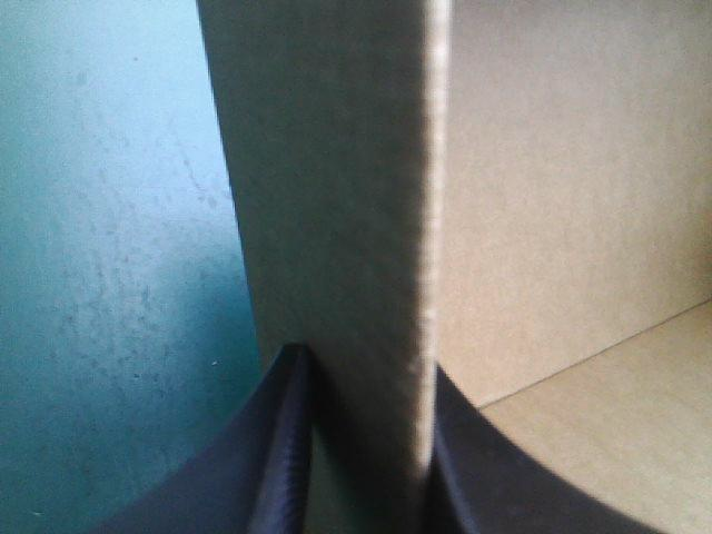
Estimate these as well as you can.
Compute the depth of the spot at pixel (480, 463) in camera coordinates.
About 73 mm
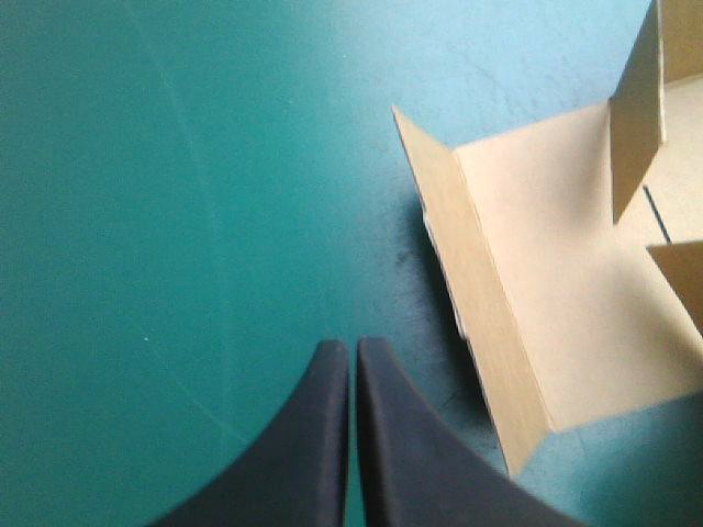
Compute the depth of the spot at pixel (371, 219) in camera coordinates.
About 351 mm
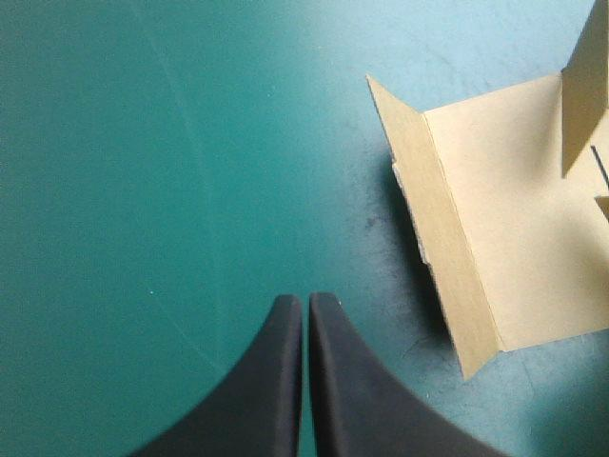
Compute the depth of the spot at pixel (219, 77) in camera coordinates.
About 387 mm
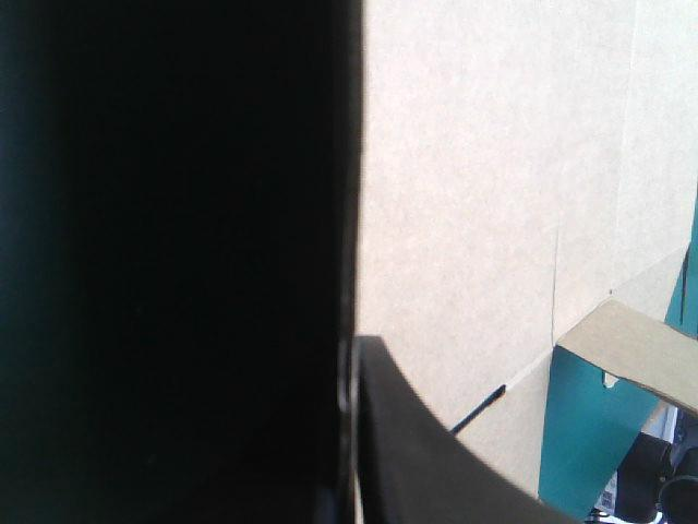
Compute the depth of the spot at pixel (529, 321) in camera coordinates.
About 290 mm
